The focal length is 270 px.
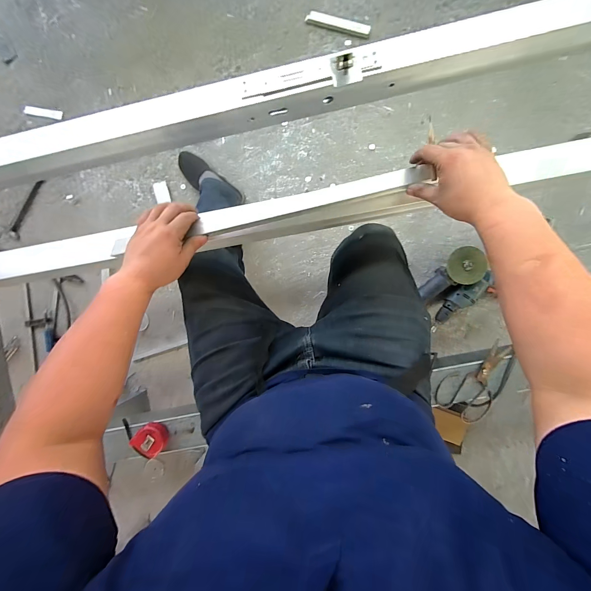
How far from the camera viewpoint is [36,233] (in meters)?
1.073

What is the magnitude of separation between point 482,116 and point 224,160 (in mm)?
902

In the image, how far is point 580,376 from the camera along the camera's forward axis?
9.86 inches

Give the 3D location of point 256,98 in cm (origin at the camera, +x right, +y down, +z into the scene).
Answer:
(-6.8, -34.1, 46.8)

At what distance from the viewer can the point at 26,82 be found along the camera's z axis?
103.6 centimetres

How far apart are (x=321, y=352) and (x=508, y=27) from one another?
641 mm

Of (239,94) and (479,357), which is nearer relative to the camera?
(239,94)

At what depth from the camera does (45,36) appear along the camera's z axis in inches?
42.70

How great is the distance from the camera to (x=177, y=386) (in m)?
1.001

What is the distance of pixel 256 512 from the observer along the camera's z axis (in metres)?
0.226

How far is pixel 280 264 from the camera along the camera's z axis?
959 millimetres

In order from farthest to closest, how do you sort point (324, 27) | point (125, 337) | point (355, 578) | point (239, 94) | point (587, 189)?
1. point (324, 27)
2. point (587, 189)
3. point (239, 94)
4. point (125, 337)
5. point (355, 578)

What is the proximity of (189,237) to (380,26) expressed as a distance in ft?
3.598

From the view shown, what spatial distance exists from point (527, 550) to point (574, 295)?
0.218 m

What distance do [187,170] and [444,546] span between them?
1093mm

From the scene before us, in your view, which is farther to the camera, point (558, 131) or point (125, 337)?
point (558, 131)

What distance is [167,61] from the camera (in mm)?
1035

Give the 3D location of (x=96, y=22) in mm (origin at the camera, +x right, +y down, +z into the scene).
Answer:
(-776, -1067, 1059)

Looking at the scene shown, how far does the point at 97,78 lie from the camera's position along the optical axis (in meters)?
1.058

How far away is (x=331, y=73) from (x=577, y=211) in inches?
37.90

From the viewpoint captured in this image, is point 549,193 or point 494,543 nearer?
point 494,543

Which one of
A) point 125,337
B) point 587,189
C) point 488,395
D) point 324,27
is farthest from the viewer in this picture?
point 324,27

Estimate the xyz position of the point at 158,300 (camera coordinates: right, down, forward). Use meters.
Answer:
(-0.497, 0.019, 0.981)
